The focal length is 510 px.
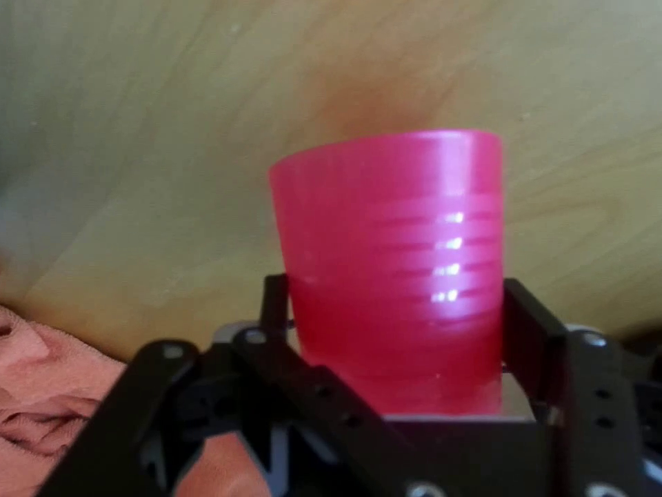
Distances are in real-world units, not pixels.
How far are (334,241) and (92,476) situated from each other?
0.081 meters

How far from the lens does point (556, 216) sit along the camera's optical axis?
22.6cm

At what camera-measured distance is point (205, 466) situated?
0.384 metres

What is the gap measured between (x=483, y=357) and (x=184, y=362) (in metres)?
0.084

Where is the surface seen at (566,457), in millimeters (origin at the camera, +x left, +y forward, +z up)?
(-35, 79, -32)

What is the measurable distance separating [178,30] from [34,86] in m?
0.071

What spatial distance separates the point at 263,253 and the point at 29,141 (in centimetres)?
12.2

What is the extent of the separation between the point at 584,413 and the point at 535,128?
5.08 inches

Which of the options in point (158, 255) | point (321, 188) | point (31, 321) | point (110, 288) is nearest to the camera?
point (321, 188)

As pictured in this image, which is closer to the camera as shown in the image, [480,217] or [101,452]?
[101,452]

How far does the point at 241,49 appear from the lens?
178mm

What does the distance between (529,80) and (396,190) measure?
8.2 centimetres

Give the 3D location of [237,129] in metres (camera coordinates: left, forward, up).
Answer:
(0.038, 0.206, 0.049)

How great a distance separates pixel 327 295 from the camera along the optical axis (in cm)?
14.3

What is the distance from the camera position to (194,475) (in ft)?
1.258

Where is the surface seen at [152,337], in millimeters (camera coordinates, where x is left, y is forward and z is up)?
(128, 355, -64)

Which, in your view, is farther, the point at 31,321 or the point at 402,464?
the point at 31,321

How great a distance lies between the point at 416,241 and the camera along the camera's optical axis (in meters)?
0.133

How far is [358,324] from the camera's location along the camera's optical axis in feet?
0.458

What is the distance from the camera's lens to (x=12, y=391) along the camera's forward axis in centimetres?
33.4

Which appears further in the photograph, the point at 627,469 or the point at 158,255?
the point at 158,255

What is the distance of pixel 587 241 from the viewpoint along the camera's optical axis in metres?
0.236

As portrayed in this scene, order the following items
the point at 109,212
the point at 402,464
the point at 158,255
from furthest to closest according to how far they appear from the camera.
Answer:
the point at 158,255, the point at 109,212, the point at 402,464
